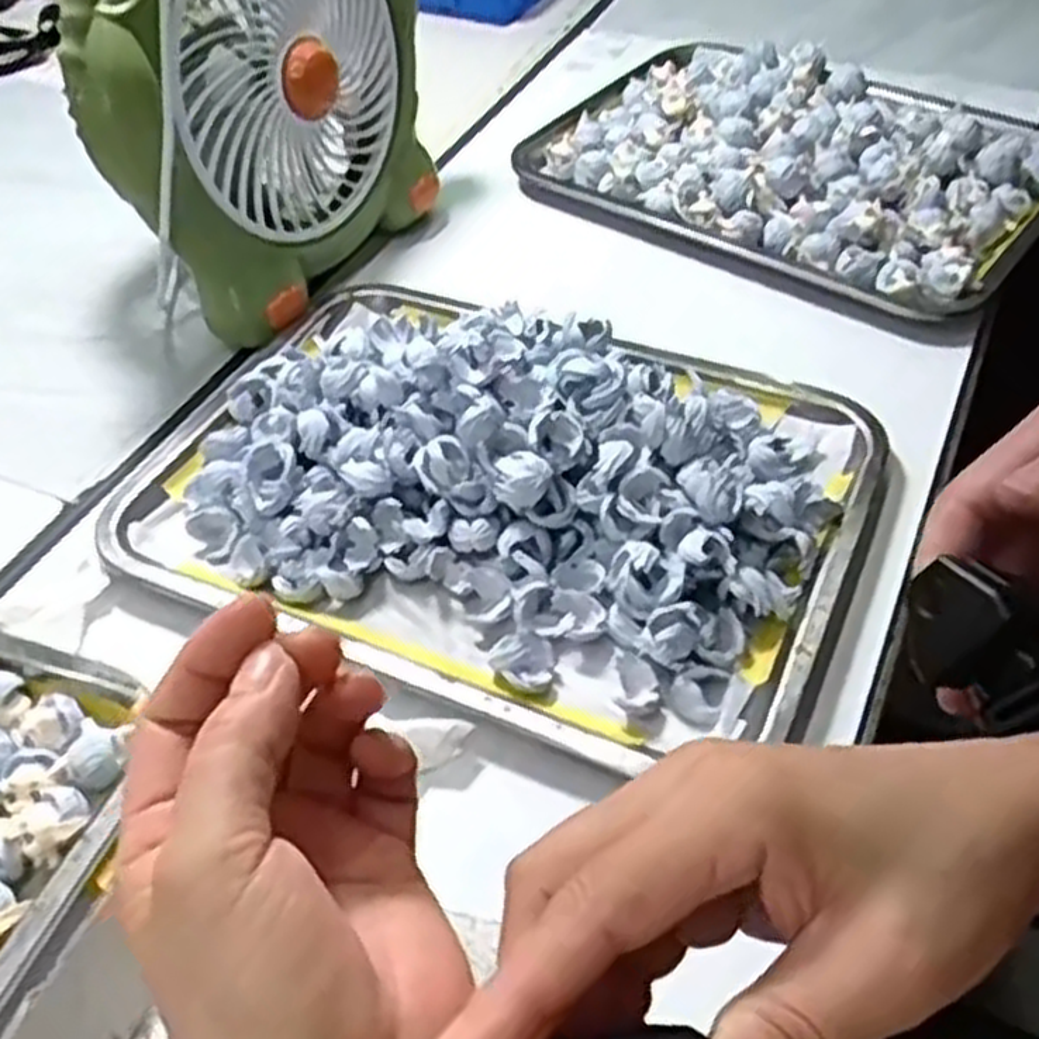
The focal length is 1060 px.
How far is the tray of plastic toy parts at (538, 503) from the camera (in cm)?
53.3
